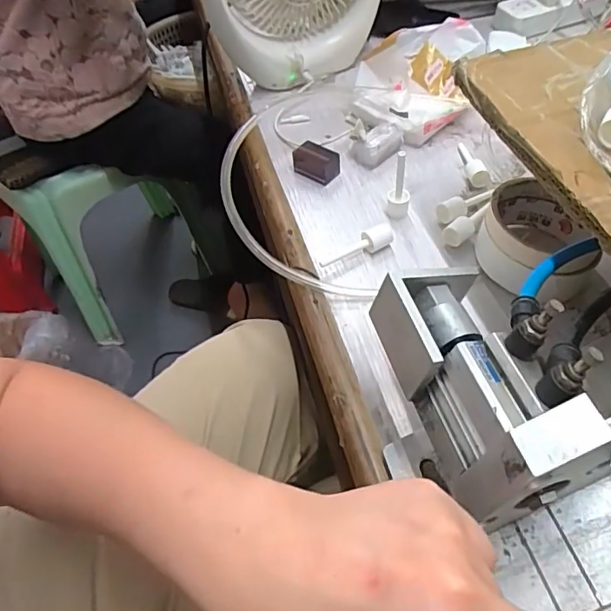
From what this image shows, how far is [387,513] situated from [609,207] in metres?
0.177

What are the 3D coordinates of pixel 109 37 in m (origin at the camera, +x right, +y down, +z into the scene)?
(-0.305, -0.421, 0.796)

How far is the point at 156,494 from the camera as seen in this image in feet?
0.744

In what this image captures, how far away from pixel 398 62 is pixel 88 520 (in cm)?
45.5

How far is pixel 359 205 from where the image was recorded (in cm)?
45.1

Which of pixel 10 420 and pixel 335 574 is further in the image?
pixel 10 420

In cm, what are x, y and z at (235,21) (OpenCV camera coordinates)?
(-7.1, -29.1, 50.5)

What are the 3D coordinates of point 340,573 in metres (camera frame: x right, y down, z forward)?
(0.012, 0.086, 0.180)

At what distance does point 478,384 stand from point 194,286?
1.111 metres

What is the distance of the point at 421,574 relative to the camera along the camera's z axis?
0.169 metres

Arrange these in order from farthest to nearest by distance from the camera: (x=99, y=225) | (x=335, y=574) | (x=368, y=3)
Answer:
(x=99, y=225) → (x=368, y=3) → (x=335, y=574)

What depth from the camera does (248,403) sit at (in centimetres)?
41.7

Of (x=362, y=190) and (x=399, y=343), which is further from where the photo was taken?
(x=362, y=190)

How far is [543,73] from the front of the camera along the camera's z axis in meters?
0.315

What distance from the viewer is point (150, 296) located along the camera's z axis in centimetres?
157.8

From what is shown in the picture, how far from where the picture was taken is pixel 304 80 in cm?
55.8

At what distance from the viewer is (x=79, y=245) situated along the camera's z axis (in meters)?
1.058

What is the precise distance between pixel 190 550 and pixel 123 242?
1.424m

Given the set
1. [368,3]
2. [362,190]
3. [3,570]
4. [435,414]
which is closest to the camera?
[435,414]

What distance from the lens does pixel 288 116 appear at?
1.752ft

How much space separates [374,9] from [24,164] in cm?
71.0

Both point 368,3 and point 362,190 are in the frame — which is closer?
point 362,190

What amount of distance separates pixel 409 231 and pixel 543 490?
24.6 centimetres
